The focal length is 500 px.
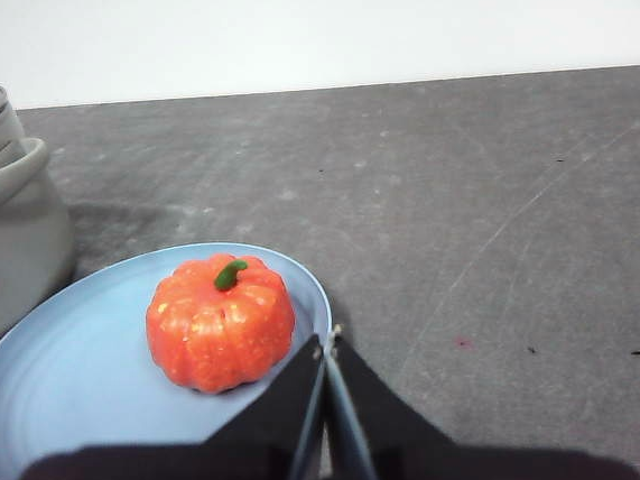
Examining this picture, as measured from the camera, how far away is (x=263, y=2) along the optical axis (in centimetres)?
72.9

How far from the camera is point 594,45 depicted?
68.0 cm

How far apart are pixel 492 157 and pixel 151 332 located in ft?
1.21

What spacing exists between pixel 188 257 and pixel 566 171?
13.18 inches

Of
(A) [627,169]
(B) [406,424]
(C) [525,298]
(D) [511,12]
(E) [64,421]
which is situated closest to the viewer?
(B) [406,424]

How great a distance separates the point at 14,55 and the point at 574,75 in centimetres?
85.9

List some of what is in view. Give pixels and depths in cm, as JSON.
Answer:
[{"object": "plate", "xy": [71, 374], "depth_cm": 30.9}]

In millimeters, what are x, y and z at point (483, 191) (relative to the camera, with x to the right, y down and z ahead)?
(143, -43, 442)

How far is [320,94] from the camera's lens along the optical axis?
0.75 metres

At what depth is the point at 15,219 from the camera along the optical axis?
0.30m

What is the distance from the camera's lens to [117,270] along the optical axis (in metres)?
0.37

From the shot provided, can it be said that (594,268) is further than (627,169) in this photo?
No

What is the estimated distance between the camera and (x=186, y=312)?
10.30 inches

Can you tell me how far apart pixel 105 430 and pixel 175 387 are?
0.133 ft

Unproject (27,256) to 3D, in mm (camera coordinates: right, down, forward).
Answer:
(-184, 10, 321)

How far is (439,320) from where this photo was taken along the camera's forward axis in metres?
0.32

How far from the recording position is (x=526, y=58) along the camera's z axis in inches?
27.75

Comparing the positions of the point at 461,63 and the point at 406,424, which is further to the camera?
the point at 461,63
